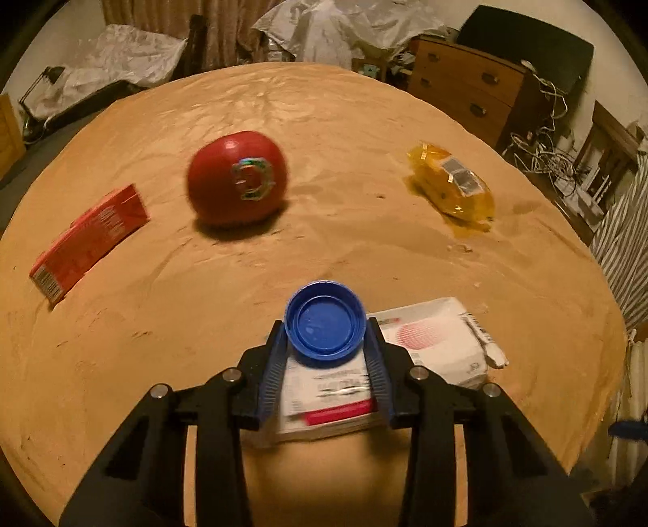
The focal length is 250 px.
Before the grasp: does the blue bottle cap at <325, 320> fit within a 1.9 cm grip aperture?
nope

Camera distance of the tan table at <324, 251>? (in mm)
Looking through the camera, the tan table at <324, 251> is about 174 mm away.

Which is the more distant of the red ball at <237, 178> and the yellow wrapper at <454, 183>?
Between the red ball at <237, 178> and the yellow wrapper at <454, 183>, the object deeper in the scene is the yellow wrapper.

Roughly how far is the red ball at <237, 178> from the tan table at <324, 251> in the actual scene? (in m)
Taking depth into account, the red ball at <237, 178> and the tan table at <324, 251> are 0.077 m apart.

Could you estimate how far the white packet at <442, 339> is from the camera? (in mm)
The white packet at <442, 339> has a depth from the camera of 123 mm.

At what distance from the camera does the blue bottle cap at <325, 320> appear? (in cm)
From the lens, the blue bottle cap at <325, 320> is about 12.3 cm away.

